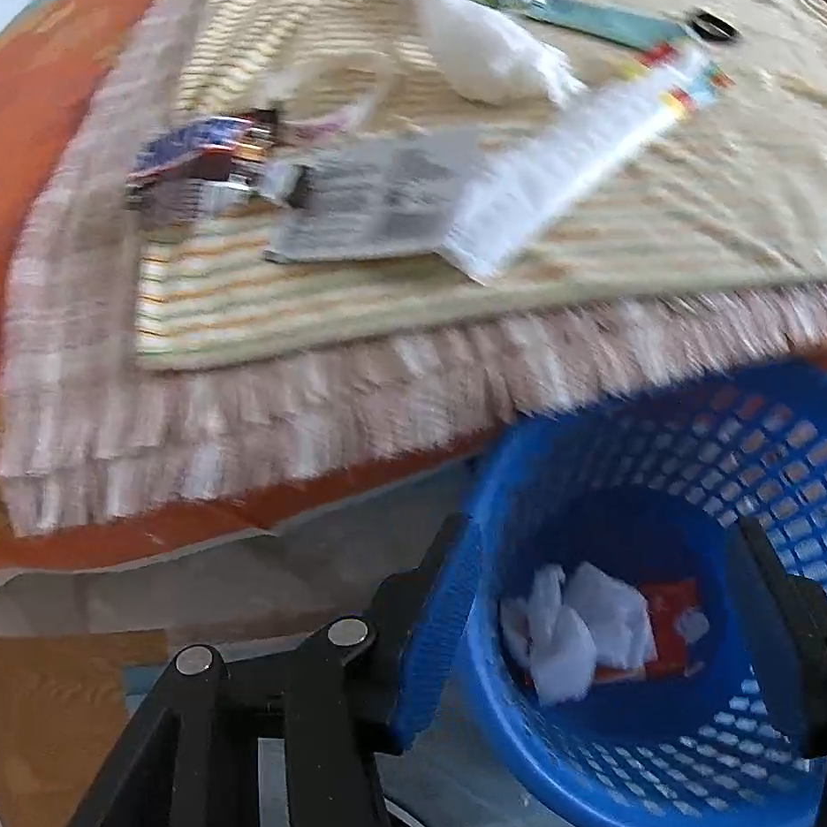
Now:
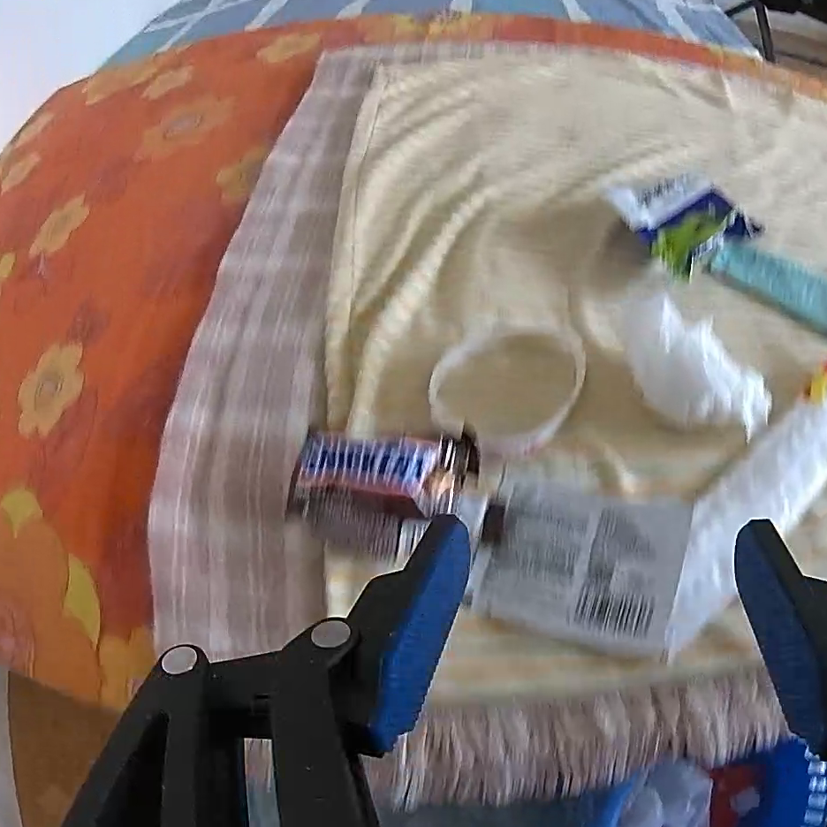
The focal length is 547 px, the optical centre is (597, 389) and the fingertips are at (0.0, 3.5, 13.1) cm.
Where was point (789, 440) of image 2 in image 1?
[596, 100]
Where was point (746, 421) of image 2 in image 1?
[550, 85]
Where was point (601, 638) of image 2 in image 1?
[390, 249]
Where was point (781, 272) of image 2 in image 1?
[600, 14]
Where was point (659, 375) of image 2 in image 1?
[452, 42]
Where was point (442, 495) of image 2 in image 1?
[247, 164]
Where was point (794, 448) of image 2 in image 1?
[603, 105]
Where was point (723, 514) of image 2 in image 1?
[526, 150]
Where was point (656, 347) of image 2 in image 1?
[445, 16]
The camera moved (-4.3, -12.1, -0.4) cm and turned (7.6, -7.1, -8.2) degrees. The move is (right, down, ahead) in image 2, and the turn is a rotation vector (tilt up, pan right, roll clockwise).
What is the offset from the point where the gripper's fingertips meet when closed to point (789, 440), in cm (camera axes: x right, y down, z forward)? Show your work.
Match in image 1: (596, 100)
Lens distortion: too large to triangulate
Estimated depth: about 24.3 cm
Right of the camera: about 8.9 cm
Down from the camera: about 2.4 cm
From the fingertips = (right, down, depth) - fingertips = (8.9, 2.4, 24.3) - (0.0, 3.5, 13.1) = (8.9, -1.1, 11.2) cm
Would the fingertips close on that exact spot? no
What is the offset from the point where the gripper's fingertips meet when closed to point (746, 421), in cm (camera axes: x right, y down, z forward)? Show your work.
Match in image 1: (550, 85)
Lens distortion: too large to triangulate
Estimated depth: about 23.5 cm
Right of the camera: about 6.6 cm
Down from the camera: about 1.4 cm
From the fingertips = (right, down, depth) - fingertips = (6.6, 1.4, 23.5) - (0.0, 3.5, 13.1) = (6.6, -2.1, 10.4) cm
Would the fingertips close on that exact spot? no
